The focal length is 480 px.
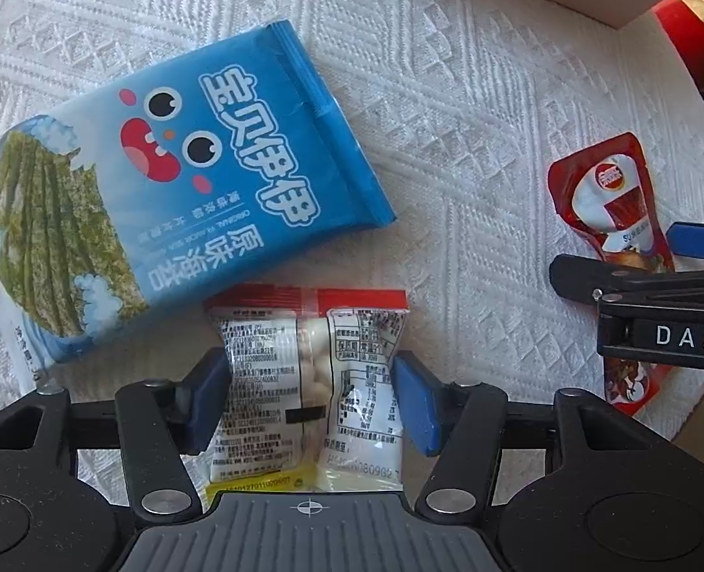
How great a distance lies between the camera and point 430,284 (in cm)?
19.1

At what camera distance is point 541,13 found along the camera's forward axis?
223mm

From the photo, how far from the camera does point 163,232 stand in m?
0.146

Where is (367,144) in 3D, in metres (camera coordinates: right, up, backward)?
(0.007, 0.056, -0.186)

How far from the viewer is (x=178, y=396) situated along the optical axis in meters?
0.101

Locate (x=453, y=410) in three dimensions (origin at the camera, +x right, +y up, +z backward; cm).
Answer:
(2.3, -2.8, -10.3)

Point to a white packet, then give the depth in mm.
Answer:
(306,380), 143 mm

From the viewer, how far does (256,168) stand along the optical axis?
157 millimetres

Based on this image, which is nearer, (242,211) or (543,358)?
(242,211)

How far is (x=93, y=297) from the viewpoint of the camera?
0.136 meters

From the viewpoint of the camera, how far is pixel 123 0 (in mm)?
161

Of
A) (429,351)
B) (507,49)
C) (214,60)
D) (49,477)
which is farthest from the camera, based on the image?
(507,49)

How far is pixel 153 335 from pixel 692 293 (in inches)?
7.37

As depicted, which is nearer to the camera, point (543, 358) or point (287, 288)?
point (287, 288)

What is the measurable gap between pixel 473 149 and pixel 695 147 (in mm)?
193

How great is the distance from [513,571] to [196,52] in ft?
0.593

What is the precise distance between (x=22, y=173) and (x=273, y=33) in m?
0.110

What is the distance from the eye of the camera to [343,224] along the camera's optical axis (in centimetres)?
16.5
